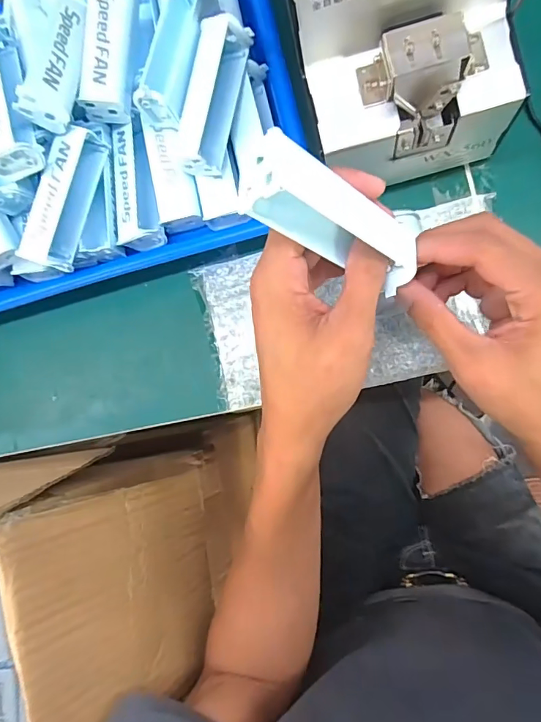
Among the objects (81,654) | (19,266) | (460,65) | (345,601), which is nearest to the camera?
(460,65)

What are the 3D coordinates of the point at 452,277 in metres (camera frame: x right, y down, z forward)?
(0.110, -0.050, 0.267)

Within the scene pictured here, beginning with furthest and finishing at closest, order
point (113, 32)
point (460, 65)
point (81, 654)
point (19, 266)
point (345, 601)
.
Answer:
point (345, 601)
point (19, 266)
point (113, 32)
point (81, 654)
point (460, 65)

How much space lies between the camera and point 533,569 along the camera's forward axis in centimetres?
43.0

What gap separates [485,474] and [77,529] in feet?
1.265

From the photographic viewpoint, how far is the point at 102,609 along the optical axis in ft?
1.021

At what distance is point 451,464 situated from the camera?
0.475 m

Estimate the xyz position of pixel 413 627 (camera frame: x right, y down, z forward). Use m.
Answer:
(0.116, 0.215, 0.358)

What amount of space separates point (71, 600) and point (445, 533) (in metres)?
0.357

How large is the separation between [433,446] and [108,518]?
1.088 feet

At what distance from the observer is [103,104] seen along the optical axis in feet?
1.085

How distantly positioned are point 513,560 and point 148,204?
47.2 centimetres

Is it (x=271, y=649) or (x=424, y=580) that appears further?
(x=424, y=580)

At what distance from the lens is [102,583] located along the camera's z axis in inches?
12.44

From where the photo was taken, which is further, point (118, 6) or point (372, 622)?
point (372, 622)

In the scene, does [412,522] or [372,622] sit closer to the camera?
[372,622]

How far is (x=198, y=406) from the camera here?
361 millimetres

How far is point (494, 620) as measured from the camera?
0.368 metres

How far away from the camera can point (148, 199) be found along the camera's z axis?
351mm

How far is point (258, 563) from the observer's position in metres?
0.301

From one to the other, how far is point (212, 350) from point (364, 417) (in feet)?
0.560

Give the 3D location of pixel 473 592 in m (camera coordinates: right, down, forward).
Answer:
(0.194, 0.221, 0.421)

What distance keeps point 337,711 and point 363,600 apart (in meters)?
0.169
